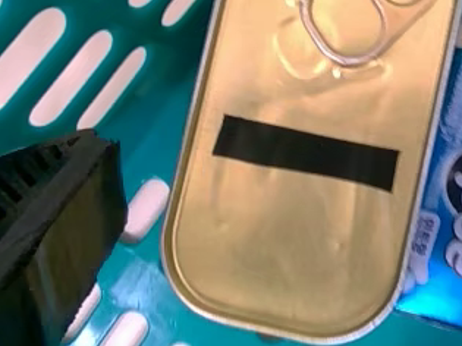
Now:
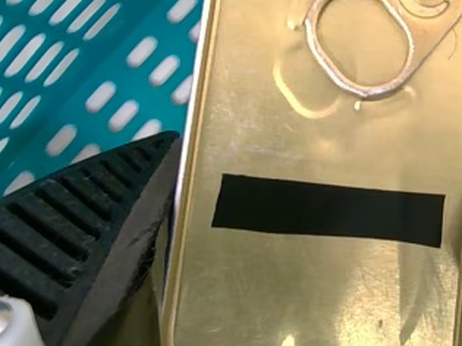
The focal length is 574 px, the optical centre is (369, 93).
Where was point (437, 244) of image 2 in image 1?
moved
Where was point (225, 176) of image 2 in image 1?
moved
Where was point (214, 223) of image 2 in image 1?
moved
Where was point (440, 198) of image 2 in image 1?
moved
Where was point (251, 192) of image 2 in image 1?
moved
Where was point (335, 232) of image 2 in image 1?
moved
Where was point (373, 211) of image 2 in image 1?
moved
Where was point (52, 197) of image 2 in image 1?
on the gripper
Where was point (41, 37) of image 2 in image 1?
out of view
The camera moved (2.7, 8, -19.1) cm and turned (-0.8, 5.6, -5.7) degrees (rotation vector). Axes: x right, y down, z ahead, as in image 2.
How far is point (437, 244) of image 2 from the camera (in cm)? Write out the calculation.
In image 1: it moved, so can't triangulate
Depth ≈ 11.4 cm
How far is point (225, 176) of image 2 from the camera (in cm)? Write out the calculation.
In image 1: it moved, so can't triangulate
Depth ≈ 11.2 cm
